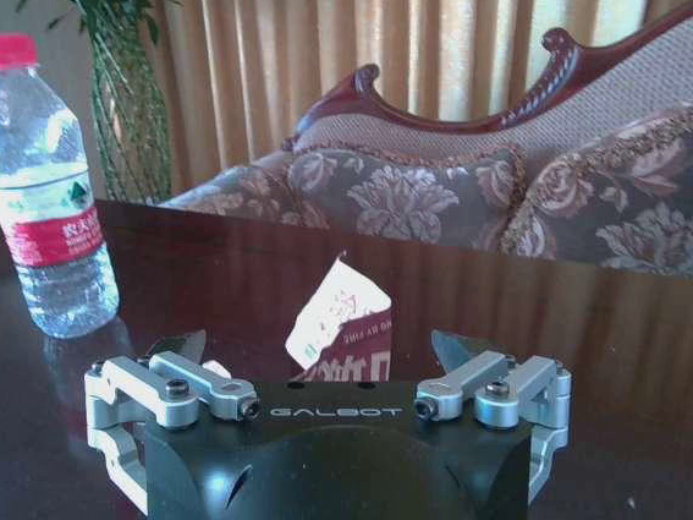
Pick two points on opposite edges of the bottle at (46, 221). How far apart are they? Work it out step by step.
True size ≈ 20.6 cm
Edge pixels: (3, 34), (73, 336)
Apparent size = √((73 − 3)² + (336 − 34)²) = 310 px
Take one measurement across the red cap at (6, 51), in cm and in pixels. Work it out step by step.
True size ≈ 1.9 cm
Edge pixels: (5, 35), (7, 67)
Apparent size = √((7 − 5)² + (67 − 35)²) = 32 px
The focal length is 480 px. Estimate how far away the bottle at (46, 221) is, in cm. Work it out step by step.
Distance = focal length × true size ÷ apparent size = 480 × 20.6 ÷ 310 = 31.9 cm
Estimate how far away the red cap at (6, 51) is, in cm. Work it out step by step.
Distance = focal length × true size ÷ apparent size = 480 × 1.9 ÷ 32 = 28.5 cm
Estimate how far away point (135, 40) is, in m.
1.91
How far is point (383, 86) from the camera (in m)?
2.10
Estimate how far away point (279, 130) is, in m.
2.48
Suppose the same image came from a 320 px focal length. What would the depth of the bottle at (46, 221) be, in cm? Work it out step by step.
Distance = focal length × true size ÷ apparent size = 320 × 20.6 ÷ 310 = 21.3 cm
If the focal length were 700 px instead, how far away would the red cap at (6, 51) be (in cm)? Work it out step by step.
Distance = focal length × true size ÷ apparent size = 700 × 1.9 ÷ 32 = 41.6 cm
